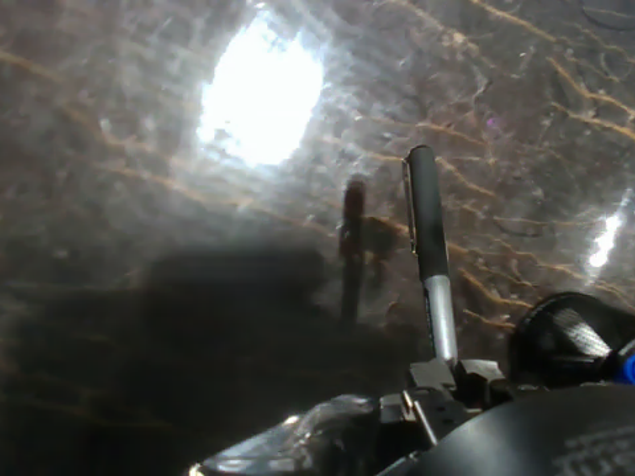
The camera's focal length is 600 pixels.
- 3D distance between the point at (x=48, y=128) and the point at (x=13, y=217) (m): 0.05
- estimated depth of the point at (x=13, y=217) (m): 0.35
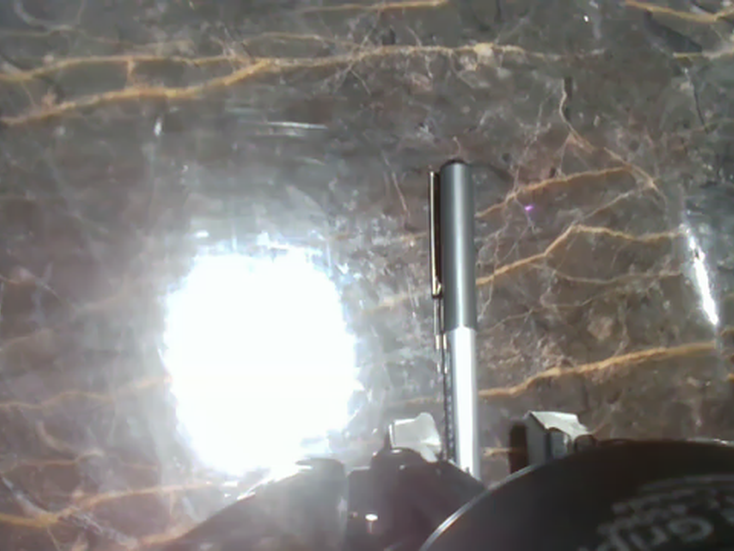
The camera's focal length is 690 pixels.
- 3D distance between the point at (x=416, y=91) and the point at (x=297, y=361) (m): 0.11
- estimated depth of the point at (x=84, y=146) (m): 0.24
